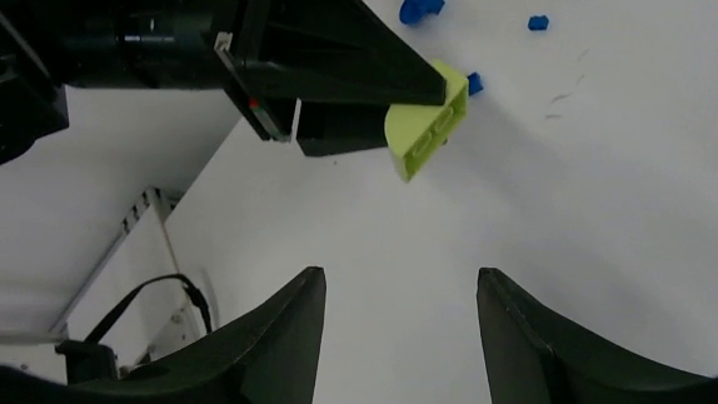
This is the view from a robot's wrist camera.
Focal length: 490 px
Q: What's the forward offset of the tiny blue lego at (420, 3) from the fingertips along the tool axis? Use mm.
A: about 408 mm
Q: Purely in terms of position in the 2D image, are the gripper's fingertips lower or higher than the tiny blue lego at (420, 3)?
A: lower
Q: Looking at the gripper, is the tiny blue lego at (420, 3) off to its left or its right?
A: right
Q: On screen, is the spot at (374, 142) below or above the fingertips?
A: above
